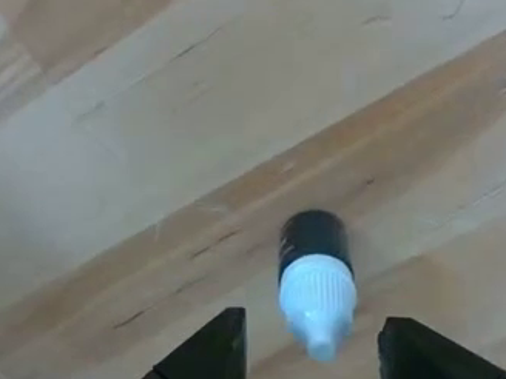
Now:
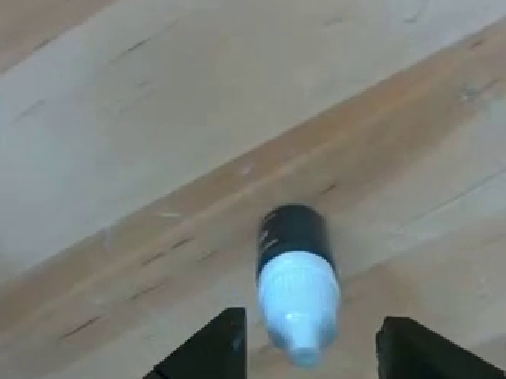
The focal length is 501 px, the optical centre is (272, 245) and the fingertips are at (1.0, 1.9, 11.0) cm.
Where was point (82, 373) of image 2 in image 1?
[131, 362]
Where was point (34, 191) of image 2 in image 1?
[90, 189]
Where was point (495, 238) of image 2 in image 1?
out of view
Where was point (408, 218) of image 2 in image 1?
[447, 210]
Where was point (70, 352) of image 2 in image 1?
[121, 341]
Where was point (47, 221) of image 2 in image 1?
[101, 216]
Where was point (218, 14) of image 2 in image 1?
[263, 17]
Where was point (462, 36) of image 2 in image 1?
[501, 29]
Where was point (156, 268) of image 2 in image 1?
[203, 261]
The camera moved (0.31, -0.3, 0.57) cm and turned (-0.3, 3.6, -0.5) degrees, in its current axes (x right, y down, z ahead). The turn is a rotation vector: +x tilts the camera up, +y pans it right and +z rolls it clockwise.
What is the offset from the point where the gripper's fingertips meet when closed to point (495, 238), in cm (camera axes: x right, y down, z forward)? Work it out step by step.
In image 1: out of view, so can't triangulate
Depth by eye: about 13.7 cm
Right of the camera = (x - centre x) * depth / focal length = (495 - 272) * 13.7 / 501 = 6.1 cm
Down from the camera = (y - centre y) * depth / focal length = (238 - 245) * 13.7 / 501 = -0.2 cm
From the fingertips = (right, down, depth) - fingertips = (6.1, -0.2, 13.7) - (1.0, 1.9, 11.0) = (5.1, -2.1, 2.7) cm
Between the fingers? no
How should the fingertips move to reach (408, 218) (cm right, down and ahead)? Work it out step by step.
In image 1: (447, 210)
Lens distortion: small
With the camera's turn undone = (447, 210) rotated by (0.3, -3.6, 0.5) degrees = (413, 209)
Parallax in y = 209 - 218 = -9 px, too small to triangulate
Depth by eye: about 13.4 cm
Right of the camera = (x - centre x) * depth / focal length = (408 - 272) * 13.4 / 501 = 3.6 cm
Down from the camera = (y - centre y) * depth / focal length = (218 - 245) * 13.4 / 501 = -0.7 cm
From the fingertips = (right, down, depth) - fingertips = (3.6, -0.7, 13.4) - (1.0, 1.9, 11.0) = (2.6, -2.6, 2.4) cm
Between the fingers? no
